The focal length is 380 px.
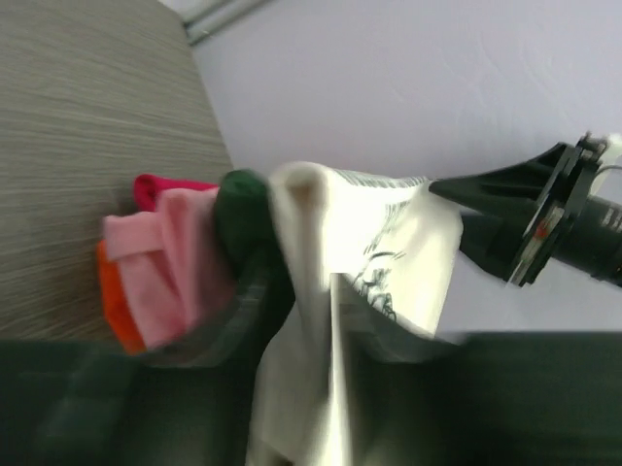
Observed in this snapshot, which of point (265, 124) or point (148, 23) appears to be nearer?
point (148, 23)

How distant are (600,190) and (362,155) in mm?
231

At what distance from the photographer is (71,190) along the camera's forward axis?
214 millimetres

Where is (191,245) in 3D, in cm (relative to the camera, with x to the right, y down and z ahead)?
(-5.7, 0.5, 18.2)

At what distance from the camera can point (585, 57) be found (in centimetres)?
34.9

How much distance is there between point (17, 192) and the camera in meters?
0.185

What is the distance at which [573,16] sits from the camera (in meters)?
0.347

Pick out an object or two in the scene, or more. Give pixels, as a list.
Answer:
- green sleeve (244, 208)

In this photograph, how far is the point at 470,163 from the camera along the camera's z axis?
15.39 inches

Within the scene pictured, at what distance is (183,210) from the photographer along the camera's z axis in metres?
0.186

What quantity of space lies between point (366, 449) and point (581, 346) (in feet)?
0.157

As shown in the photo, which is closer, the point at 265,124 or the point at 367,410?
the point at 367,410

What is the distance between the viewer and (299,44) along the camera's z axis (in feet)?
1.404

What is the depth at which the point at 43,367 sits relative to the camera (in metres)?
0.032

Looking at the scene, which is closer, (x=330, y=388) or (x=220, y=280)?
(x=330, y=388)

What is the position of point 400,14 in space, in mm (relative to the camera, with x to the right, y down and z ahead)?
(92, -229, 392)

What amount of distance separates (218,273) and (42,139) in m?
0.126

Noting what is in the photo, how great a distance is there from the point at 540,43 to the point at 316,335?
1.264ft
